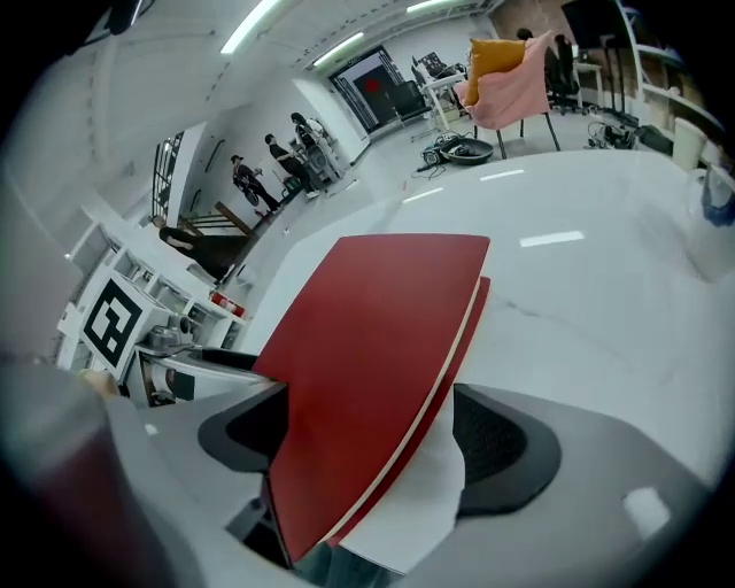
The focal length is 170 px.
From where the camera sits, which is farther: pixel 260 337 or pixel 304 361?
pixel 260 337

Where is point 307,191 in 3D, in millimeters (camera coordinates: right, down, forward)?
(-1319, -2388, 3370)

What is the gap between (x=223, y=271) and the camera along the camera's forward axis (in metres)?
2.800

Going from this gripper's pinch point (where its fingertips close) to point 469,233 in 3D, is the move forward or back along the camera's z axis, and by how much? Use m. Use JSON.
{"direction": "forward", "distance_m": 0.070}

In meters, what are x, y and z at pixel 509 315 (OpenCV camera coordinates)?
(0.114, 0.013, 0.116)

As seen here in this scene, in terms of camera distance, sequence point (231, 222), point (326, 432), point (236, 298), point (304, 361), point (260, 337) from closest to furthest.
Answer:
1. point (326, 432)
2. point (304, 361)
3. point (260, 337)
4. point (236, 298)
5. point (231, 222)

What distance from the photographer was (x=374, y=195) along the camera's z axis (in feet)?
5.062

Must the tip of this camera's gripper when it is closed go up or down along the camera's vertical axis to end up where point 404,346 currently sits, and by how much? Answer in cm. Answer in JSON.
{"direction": "up", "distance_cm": 2.6}

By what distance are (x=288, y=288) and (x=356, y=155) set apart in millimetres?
4599

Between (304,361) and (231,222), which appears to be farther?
(231,222)

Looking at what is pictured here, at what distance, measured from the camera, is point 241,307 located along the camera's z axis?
1871 millimetres

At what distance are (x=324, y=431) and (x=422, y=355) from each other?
73 mm

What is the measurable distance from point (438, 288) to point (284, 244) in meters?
2.809

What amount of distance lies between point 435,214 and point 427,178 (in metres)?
1.357

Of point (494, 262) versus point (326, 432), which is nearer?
point (326, 432)

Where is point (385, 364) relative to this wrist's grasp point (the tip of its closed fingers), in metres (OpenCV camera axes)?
(0.019, -0.011, 0.002)

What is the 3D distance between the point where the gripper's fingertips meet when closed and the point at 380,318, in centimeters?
4.4

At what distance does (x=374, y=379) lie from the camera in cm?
10.2

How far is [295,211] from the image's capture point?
3.056 meters

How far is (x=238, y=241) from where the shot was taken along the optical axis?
400.9cm

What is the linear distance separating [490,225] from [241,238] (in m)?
5.580

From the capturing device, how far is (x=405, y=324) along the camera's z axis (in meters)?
0.106

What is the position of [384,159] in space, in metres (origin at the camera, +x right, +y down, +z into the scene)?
(0.267, -2.197, 2.286)

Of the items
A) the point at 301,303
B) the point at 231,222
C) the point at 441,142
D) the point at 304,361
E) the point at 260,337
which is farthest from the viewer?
the point at 231,222

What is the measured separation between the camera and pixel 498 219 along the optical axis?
6.42 inches

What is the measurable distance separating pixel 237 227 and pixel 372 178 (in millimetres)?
3934

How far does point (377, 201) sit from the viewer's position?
56.45 inches
